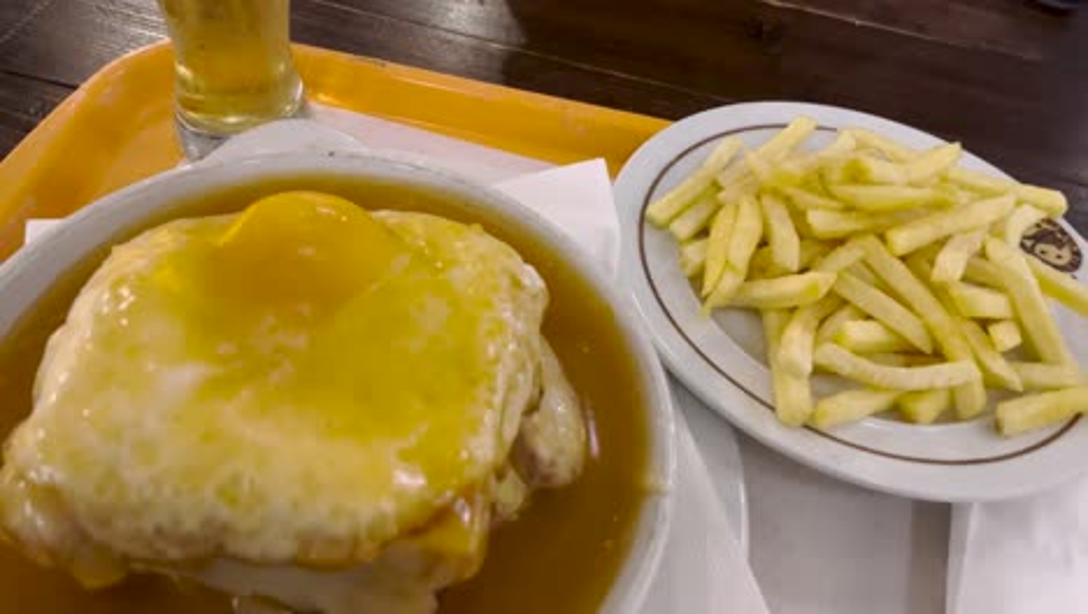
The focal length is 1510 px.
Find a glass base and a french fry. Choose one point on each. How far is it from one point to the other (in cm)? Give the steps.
Glass base: pixel (210, 140), depth ≈ 64.6 cm
French fry: pixel (928, 315), depth ≈ 61.4 cm
Offset in the image plane ≈ 30.8 cm
Depth offset = 64.6 - 61.4 = 3.2 cm
Straight-line distance = √(offset in the image plane² + depth offset²) = √(30.8² + 3.2²) = 31.0 cm
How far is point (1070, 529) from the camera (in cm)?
57.2
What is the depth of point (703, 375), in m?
0.583
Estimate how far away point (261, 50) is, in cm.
63.8
